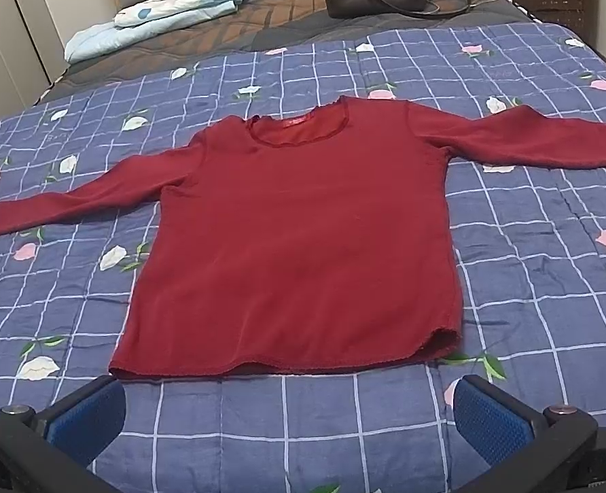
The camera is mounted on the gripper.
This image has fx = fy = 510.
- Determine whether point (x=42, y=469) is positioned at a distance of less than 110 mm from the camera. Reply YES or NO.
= YES
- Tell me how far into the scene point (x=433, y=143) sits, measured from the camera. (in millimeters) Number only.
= 741
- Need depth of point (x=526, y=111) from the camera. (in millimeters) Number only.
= 735
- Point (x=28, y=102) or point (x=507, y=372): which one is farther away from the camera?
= point (x=28, y=102)
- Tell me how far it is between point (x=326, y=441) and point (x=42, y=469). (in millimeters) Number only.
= 407
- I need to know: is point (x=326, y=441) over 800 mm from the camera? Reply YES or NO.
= NO
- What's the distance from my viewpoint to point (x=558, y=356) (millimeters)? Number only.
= 447
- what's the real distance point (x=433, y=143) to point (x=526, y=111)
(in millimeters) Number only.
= 168
